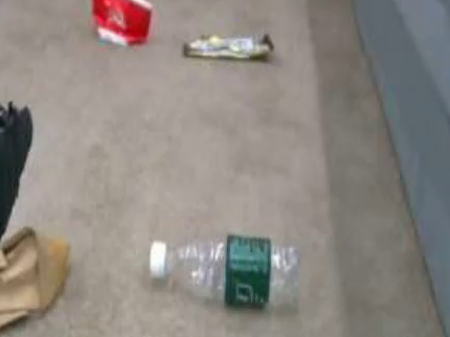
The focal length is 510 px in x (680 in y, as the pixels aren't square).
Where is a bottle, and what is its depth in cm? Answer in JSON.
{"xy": [242, 271], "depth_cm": 58.4}
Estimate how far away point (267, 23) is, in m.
1.305
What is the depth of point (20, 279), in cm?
56.1
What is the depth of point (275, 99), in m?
1.005
